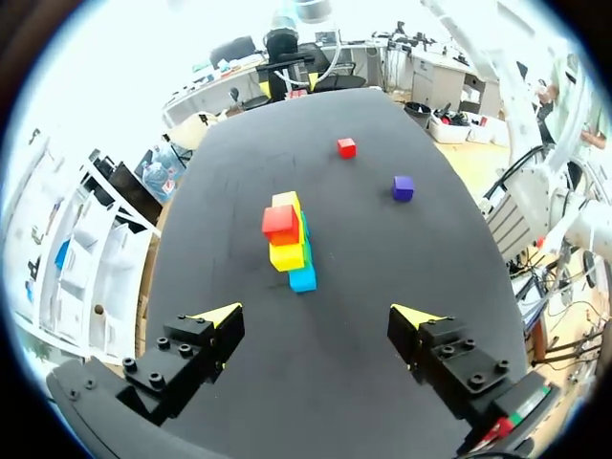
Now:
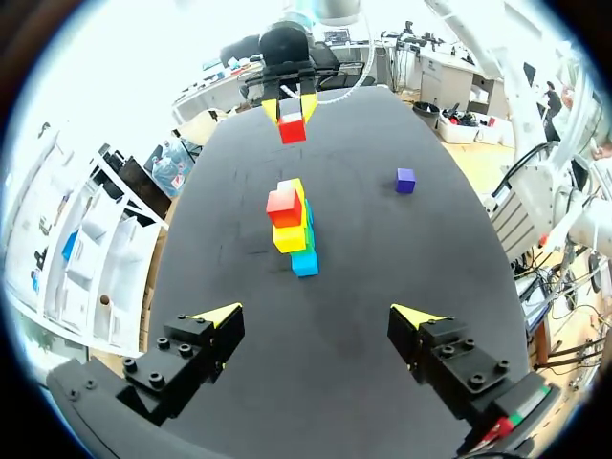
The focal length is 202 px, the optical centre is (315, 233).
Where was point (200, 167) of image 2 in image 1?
[191, 175]
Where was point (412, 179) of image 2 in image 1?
[410, 187]
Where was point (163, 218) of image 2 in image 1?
[155, 224]
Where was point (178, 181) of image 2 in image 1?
[168, 186]
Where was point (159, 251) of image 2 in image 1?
[151, 258]
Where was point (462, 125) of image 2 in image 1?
[454, 125]
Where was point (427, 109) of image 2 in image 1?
[419, 109]
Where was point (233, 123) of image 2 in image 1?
[224, 128]
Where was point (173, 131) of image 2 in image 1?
[163, 136]
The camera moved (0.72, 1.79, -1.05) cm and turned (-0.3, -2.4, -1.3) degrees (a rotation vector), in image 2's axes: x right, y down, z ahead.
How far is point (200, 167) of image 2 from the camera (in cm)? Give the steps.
In image 1: (191, 175)
Lens distortion: too large to triangulate
Depth ≈ 50.7 cm
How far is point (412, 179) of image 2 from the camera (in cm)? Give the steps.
In image 1: (410, 187)
Lens distortion: too large to triangulate
Depth ≈ 30.2 cm
